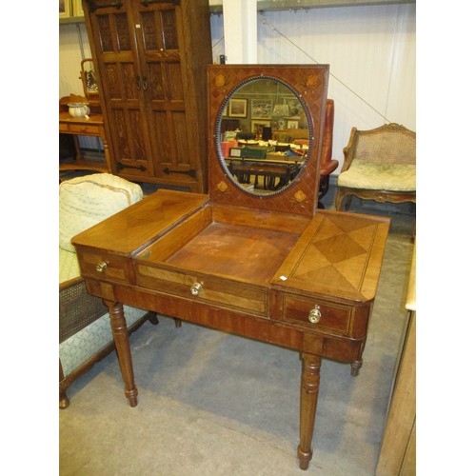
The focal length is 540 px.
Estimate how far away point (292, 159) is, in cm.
188.6
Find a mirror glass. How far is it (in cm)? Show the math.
Position in the image: (263, 136)
Edges: (262, 77), (264, 195)
Apparent size = sqrt((264 - 262)**2 + (195 - 77)**2) = 118 px
True size ~ 42.0 cm
Depth = focal length * true size / apparent size = 540 * 42.0 / 118 = 192.2 cm
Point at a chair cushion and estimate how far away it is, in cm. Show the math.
Position in the image: (91, 203)
Edges: (59, 223), (128, 181)
Apparent size = sqrt((128 - 59)**2 + (223 - 181)**2) = 81 px
True size ~ 35.1 cm
Depth = focal length * true size / apparent size = 540 * 35.1 / 81 = 234.0 cm
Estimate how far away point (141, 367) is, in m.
2.32
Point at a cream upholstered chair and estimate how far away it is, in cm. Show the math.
Position in the image: (72, 287)
Edges: (67, 406), (95, 173)
Apparent size = sqrt((95 - 67)**2 + (406 - 173)**2) = 235 px
True size ~ 97.7 cm
Depth = focal length * true size / apparent size = 540 * 97.7 / 235 = 224.5 cm
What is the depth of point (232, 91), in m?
1.88
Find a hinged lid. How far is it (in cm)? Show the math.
Position in the image: (266, 135)
Edges: (266, 65), (267, 209)
Apparent size = sqrt((267 - 266)**2 + (209 - 65)**2) = 144 px
True size ~ 50.9 cm
Depth = focal length * true size / apparent size = 540 * 50.9 / 144 = 190.9 cm
